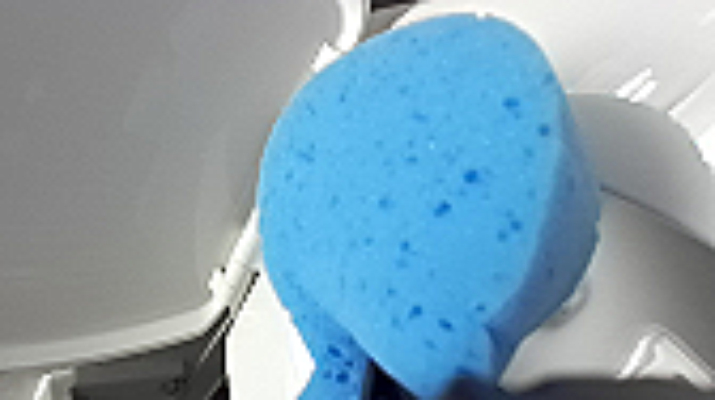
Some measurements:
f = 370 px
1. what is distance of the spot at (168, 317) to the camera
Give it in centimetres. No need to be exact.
~30 cm
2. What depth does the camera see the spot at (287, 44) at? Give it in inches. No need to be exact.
~10 in
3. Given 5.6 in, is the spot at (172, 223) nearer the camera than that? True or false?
false
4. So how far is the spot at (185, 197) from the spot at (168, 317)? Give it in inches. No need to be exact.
~4 in
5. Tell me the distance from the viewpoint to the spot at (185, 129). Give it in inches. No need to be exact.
~10 in
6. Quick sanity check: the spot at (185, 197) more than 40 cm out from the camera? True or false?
false
